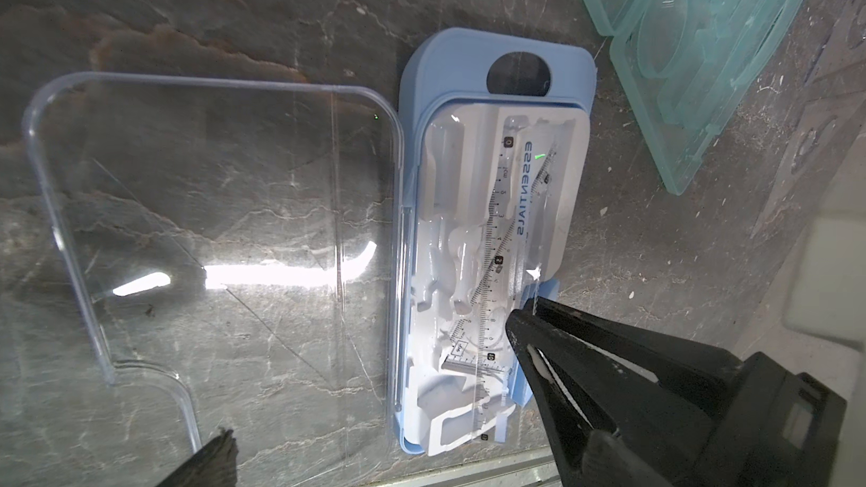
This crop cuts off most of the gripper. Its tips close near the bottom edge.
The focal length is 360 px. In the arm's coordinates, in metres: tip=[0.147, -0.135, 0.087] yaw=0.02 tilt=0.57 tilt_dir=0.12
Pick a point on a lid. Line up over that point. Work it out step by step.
Lid: pixel (218, 189)
Where the gripper would land: (317, 319)
Offset right in the picture ≈ -0.027 m
Offset up in the picture ≈ 0.057 m
Picture right, in the arm's axes = (cos(yaw), sin(yaw)) = (cos(0.02), sin(0.02)) = (1.000, 0.020)
Picture up, in the arm's axes = (-sin(yaw), cos(yaw)) = (-0.020, 1.000)
Move = offset right × picture right + offset up × picture up = -0.027 × (1.000, 0.020) + 0.057 × (-0.020, 1.000) = (-0.028, 0.056) m
Goal = tip + move = (0.147, -0.135) + (-0.028, 0.056) = (0.119, -0.079) m
Length of the move = √((-0.028)² + 0.056²) = 0.063 m
Lined up before the move (within 0.02 m)? 0.063 ≥ 0.02, so no
